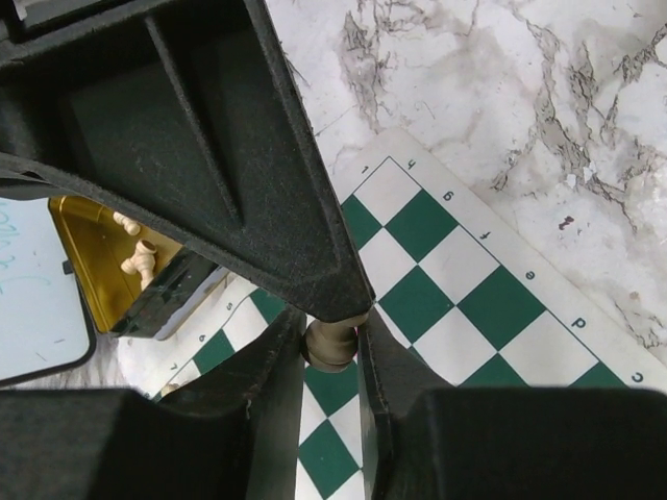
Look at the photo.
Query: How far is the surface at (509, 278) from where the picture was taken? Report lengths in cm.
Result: 26.4 cm
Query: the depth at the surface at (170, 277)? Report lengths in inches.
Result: 13.2 in
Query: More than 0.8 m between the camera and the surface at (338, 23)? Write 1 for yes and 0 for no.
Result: 0
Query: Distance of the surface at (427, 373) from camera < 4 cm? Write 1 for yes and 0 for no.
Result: 0
